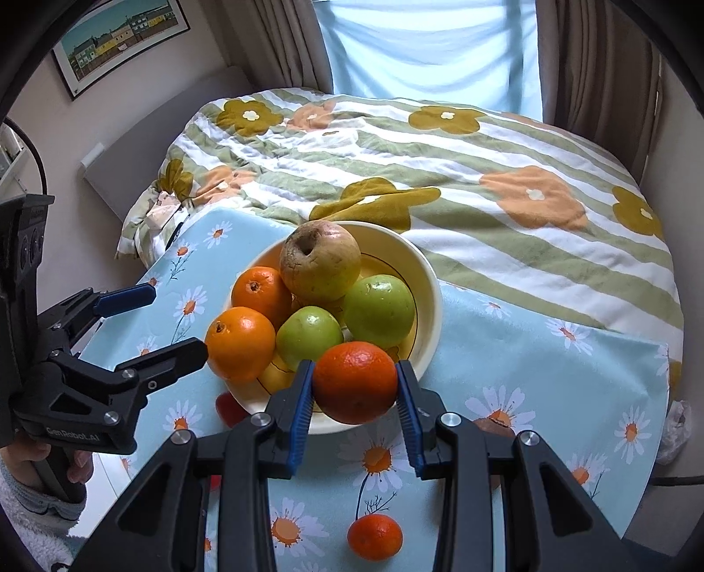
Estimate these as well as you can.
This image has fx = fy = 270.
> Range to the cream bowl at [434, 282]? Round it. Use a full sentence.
From where the picture was taken, the cream bowl at [434, 282] is about 21 cm away.
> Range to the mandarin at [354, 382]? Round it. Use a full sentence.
From where the picture was taken, the mandarin at [354, 382] is about 10 cm away.
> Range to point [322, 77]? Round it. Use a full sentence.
From where the picture was taken, point [322, 77] is about 113 cm away.
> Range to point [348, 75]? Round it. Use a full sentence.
From where the picture was taken, point [348, 75] is about 112 cm away.
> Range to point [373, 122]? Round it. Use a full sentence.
From where the picture was taken, point [373, 122] is about 80 cm away.
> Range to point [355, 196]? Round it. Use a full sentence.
From where the picture was taken, point [355, 196] is about 64 cm away.
